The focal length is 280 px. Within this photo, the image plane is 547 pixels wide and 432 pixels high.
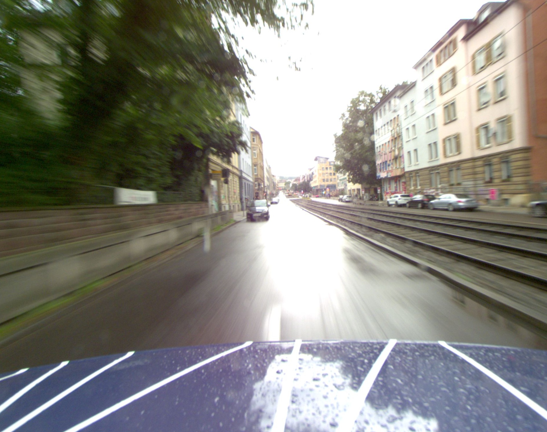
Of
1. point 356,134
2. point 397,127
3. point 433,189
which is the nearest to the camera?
point 433,189

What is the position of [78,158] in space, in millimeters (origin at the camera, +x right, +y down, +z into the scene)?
(-5374, -1618, 8281)

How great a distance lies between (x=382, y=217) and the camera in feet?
47.7

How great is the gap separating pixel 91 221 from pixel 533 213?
19.5 meters

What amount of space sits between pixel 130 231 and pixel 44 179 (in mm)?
3202

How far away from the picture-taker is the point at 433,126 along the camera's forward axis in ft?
95.9

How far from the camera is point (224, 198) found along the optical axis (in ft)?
84.5

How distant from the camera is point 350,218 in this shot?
51.2 ft

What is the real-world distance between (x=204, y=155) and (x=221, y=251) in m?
10.7

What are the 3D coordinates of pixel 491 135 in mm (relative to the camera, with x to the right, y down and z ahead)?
(18033, -6604, 21060)

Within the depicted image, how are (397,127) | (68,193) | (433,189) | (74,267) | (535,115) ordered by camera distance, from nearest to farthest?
(74,267) < (68,193) < (535,115) < (433,189) < (397,127)

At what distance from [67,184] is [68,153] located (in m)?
0.83

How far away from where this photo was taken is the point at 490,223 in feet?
34.1

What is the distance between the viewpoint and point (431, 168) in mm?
30728

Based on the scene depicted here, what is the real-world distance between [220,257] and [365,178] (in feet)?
210

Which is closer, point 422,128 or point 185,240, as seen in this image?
point 185,240

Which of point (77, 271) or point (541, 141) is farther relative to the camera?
point (541, 141)

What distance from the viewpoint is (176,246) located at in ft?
30.4

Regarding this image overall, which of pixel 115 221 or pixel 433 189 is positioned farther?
pixel 433 189

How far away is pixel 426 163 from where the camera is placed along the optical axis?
31364 millimetres

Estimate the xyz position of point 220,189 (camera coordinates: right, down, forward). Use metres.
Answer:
(-4.36, -2.35, 24.41)

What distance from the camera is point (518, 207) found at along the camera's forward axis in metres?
16.9

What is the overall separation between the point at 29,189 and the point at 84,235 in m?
1.64
